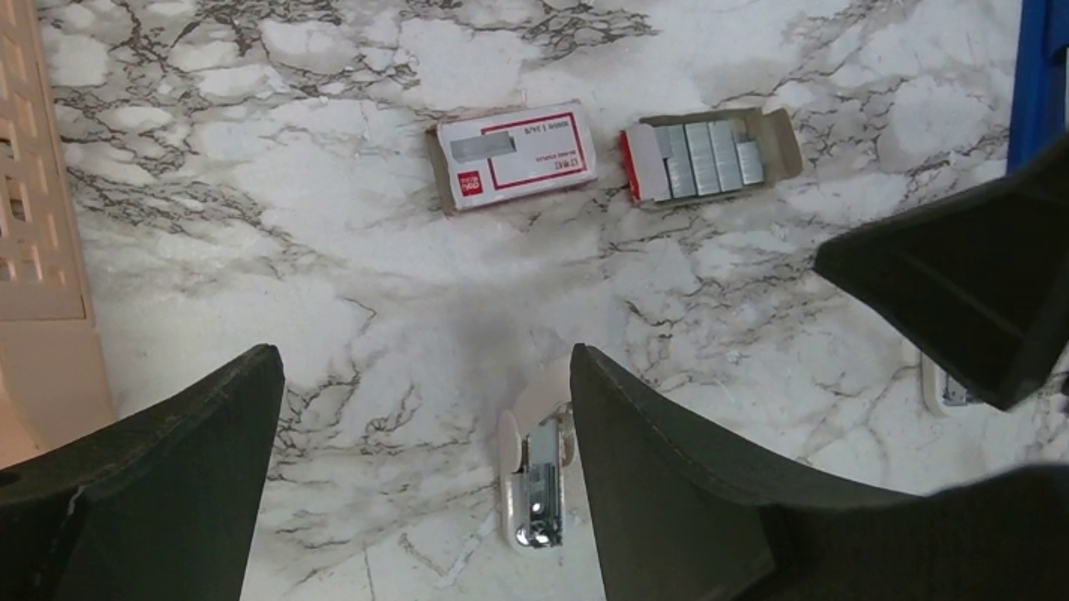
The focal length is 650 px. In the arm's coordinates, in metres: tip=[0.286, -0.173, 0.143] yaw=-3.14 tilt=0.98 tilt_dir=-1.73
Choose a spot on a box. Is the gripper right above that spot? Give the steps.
Box: pixel (518, 153)
Where the gripper would land: (364, 349)
Error right in the image ≈ 0.062 m
Error up in the image ≈ 0.084 m
Image right, in the arm's axes = (cos(yaw), sin(yaw)) = (cos(-3.14), sin(-3.14)) = (-1.000, -0.002)
Image up, in the arm's axes = (-sin(yaw), cos(yaw)) = (0.002, -1.000)
Move = error right × image right + error up × image up = 0.062 × (-1.000, -0.002) + 0.084 × (0.002, -1.000) = (-0.062, -0.084) m
Goal = tip + move = (0.286, -0.173) + (-0.062, -0.084) = (0.224, -0.257) m
Length of the move = √((-0.062)² + (-0.084)²) = 0.104 m
Lined up (within 0.02 m)? 0.104 ≥ 0.02, so no
